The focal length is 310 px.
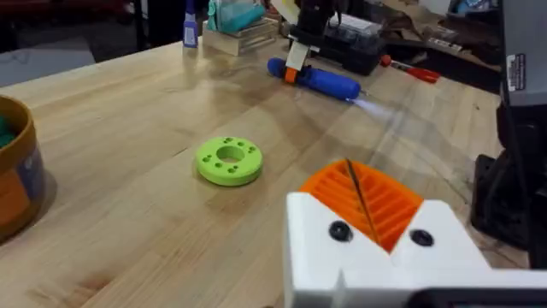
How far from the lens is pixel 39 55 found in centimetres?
118.3

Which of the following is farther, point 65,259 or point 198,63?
point 198,63

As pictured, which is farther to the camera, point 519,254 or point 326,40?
point 326,40

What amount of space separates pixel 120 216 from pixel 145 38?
226.7cm

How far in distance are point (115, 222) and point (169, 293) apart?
0.339 ft

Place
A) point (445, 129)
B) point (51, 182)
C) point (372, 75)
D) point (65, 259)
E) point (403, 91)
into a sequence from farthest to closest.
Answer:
1. point (372, 75)
2. point (403, 91)
3. point (445, 129)
4. point (51, 182)
5. point (65, 259)

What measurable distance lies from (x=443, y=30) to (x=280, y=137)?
3.394 feet

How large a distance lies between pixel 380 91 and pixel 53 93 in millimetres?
653

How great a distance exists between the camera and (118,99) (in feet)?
1.723

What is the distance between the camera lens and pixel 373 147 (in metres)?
0.531

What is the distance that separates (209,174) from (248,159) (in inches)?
2.23

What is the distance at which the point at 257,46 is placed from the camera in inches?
32.82

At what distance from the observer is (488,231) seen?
40.5 cm

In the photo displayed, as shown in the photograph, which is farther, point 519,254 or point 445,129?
point 445,129

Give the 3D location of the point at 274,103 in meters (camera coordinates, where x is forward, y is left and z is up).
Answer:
(0.601, -0.007, 0.104)

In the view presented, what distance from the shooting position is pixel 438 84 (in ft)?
2.710

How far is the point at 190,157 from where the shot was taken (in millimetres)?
435

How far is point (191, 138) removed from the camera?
47.1 cm

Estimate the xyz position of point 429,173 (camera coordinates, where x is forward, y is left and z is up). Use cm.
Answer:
(49.7, -25.3, -2.6)

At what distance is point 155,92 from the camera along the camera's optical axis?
0.563 m

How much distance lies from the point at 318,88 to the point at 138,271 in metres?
0.492

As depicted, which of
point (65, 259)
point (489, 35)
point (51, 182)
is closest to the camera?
point (65, 259)

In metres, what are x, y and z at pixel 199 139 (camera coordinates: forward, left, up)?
(0.473, 0.109, 0.027)
